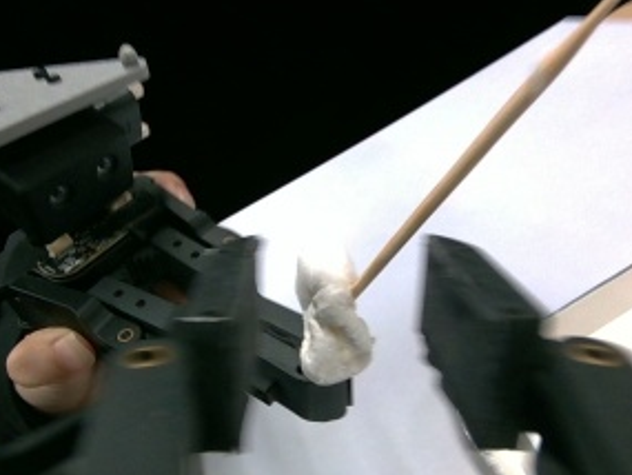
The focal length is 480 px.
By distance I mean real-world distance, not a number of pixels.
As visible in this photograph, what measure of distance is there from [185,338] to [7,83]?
5.01 inches

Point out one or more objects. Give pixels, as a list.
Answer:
- stick (484, 145)

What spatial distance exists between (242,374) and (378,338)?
0.227 m

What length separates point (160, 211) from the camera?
0.182 meters

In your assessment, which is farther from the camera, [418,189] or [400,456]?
[418,189]

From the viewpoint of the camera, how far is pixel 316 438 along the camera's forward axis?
0.826 ft

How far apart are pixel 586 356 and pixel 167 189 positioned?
16.4cm

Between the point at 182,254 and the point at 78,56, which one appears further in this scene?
the point at 78,56

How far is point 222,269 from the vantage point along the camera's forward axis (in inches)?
3.14

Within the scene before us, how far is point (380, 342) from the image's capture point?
11.27 inches

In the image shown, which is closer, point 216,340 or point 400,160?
point 216,340

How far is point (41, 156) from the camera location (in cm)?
14.3

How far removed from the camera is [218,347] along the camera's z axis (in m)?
0.068

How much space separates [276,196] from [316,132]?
630mm

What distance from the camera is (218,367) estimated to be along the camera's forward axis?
68 millimetres

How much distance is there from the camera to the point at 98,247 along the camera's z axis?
16.7 centimetres

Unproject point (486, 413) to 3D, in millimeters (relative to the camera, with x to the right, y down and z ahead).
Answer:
(25, 26, 71)

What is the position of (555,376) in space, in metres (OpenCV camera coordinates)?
(0.032, 0.019, 0.065)
